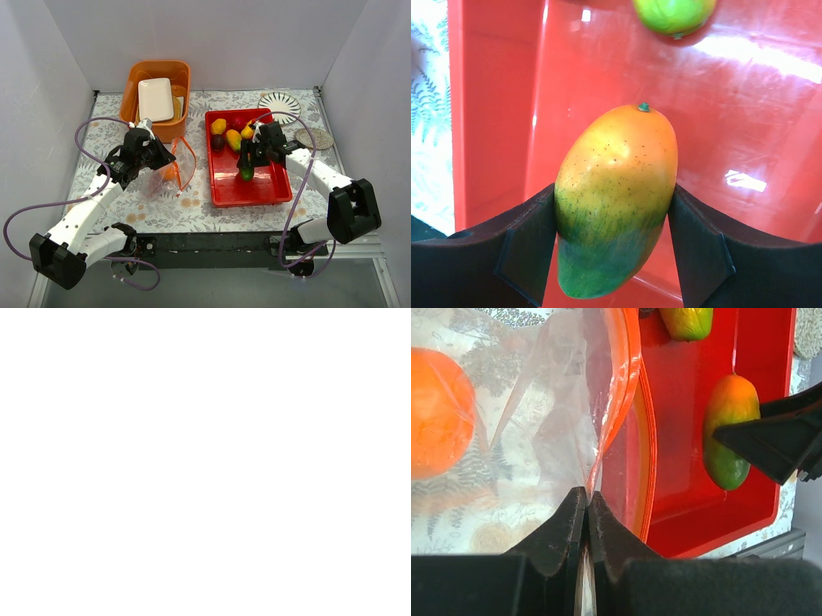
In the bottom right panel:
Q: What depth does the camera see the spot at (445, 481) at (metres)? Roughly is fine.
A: ~0.28 m
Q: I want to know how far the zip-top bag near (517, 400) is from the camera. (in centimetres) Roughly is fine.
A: ~31 cm
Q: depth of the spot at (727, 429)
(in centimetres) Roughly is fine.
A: ~35 cm
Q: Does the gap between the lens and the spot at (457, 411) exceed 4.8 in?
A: Yes
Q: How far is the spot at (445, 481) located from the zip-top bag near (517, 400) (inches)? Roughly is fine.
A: ~4 in
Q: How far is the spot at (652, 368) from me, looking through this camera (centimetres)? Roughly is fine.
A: ~41 cm
